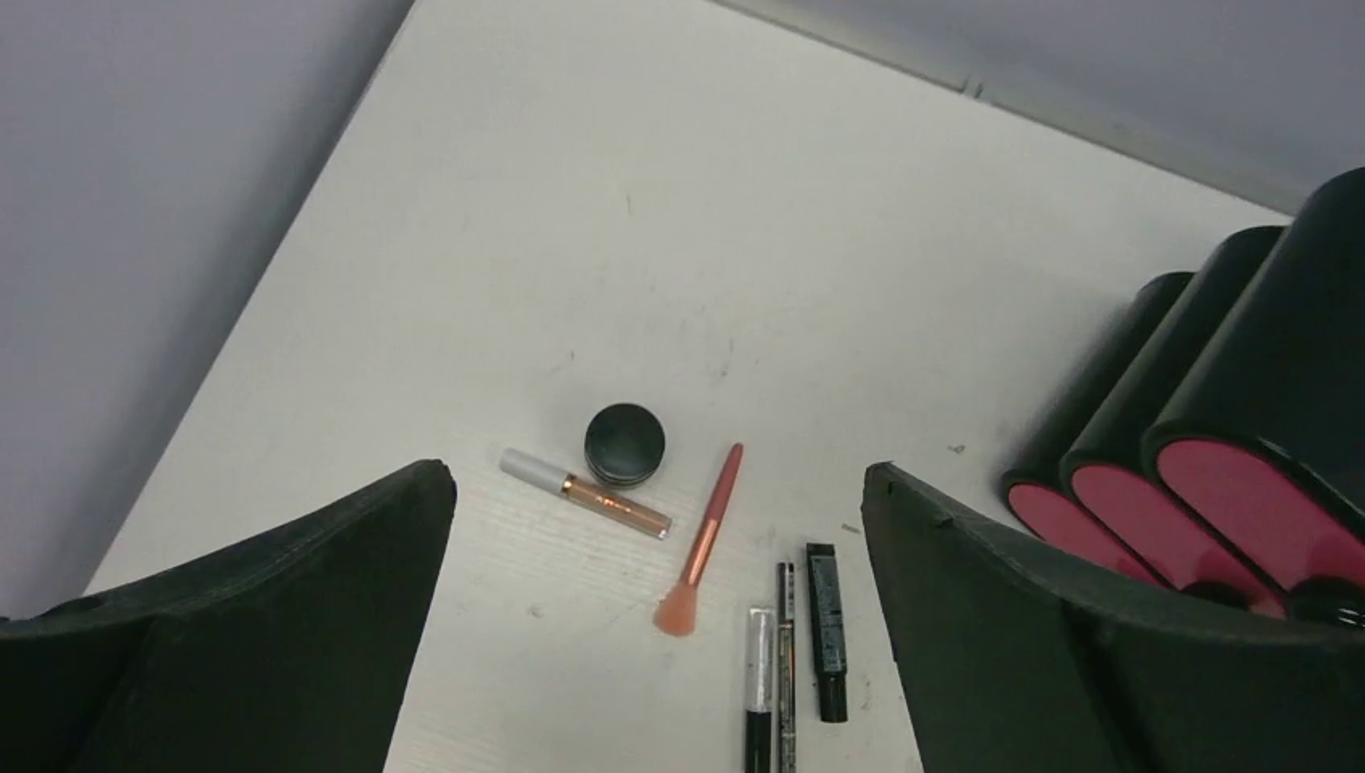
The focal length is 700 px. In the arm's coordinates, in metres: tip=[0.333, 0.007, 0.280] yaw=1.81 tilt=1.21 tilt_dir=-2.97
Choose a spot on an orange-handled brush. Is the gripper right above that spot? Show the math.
Orange-handled brush: at (675, 619)
Going straight down, the gripper lands at: (599, 571)
Gap right in the image ≈ 0.044 m
Gap up in the image ≈ -0.026 m
Image right, in the arm's axes = (cos(yaw), sin(yaw)) = (cos(1.81), sin(1.81)) = (-0.237, 0.972)
Image up, in the arm's axes = (-sin(yaw), cos(yaw)) = (-0.972, -0.237)
Move = gap right · image right + gap up · image up = 0.044 · (-0.237, 0.972) + (-0.026) · (-0.972, -0.237) = (0.015, 0.049) m
New position = tip + move = (0.333, 0.007) + (0.015, 0.049) = (0.348, 0.056) m
Length of the move = √(0.015² + 0.049²) = 0.051 m
Lined up (within 0.02 m)? 0.051 ≥ 0.02, so no
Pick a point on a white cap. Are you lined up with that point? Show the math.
White cap: at (533, 471)
Going straight down, the gripper lands at: (599, 571)
Gap right in the image ≈ -0.041 m
Gap up in the image ≈ 0.056 m
Image right, in the arm's axes = (cos(yaw), sin(yaw)) = (cos(1.81), sin(1.81)) = (-0.237, 0.972)
Image up, in the arm's axes = (-sin(yaw), cos(yaw)) = (-0.972, -0.237)
Move = gap right · image right + gap up · image up = -0.041 · (-0.237, 0.972) + 0.056 · (-0.972, -0.237) = (-0.045, -0.053) m
New position = tip + move = (0.333, 0.007) + (-0.045, -0.053) = (0.288, -0.046) m
Length of the move = √((-0.045)² + (-0.053)²) = 0.070 m
Lined up (within 0.02 m)? 0.070 ≥ 0.02, so no
